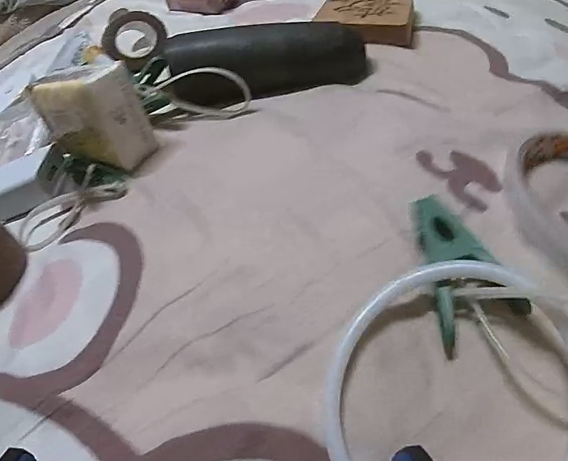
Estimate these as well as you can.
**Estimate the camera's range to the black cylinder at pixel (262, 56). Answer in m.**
0.214 metres.

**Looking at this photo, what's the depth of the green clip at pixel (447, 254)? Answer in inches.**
5.2 inches.

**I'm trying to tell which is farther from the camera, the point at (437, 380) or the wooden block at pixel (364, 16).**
The wooden block at pixel (364, 16).

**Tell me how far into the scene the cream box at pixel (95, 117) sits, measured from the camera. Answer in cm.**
17.9 centimetres.

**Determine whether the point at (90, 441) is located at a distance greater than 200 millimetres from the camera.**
No.

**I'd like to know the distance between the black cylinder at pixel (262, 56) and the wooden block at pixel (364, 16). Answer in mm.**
92 millimetres.

